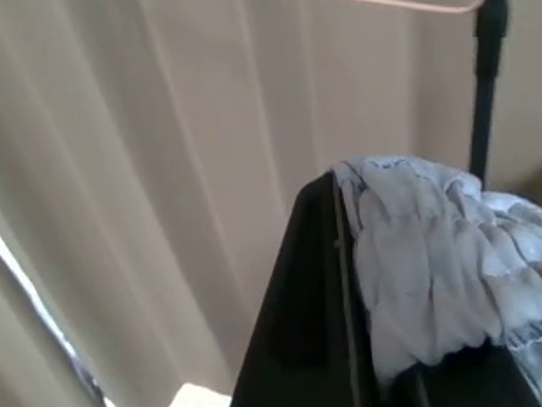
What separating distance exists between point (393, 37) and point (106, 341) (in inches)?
25.63

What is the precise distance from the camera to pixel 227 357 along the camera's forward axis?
1076 mm

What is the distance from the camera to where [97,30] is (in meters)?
0.657

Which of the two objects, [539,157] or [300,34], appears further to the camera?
[539,157]

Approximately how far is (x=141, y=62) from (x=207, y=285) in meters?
0.396

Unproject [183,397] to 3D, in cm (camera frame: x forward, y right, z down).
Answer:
(113.5, -17.2, 38.1)

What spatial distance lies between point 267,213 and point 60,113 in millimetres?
331

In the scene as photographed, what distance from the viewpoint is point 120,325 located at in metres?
0.955

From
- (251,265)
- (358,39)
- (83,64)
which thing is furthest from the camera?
(251,265)

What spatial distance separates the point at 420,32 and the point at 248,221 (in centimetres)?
37.8

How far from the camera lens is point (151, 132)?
764 mm

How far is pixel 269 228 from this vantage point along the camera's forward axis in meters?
0.918

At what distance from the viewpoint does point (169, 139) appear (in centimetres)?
78.4

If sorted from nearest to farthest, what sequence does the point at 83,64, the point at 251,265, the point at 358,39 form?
1. the point at 83,64
2. the point at 358,39
3. the point at 251,265

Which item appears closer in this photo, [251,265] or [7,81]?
[7,81]

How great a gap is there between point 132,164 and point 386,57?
37.7cm

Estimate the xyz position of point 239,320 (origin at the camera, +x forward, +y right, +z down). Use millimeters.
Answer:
(1050, -57, 212)

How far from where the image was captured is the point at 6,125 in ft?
2.294

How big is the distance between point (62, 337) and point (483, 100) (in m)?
0.708

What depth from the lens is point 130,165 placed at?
0.765 meters

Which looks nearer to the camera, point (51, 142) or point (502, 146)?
point (51, 142)

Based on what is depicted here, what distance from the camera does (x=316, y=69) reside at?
79.0 cm

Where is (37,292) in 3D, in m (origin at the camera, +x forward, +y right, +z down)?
(0.843, -0.333, 0.127)
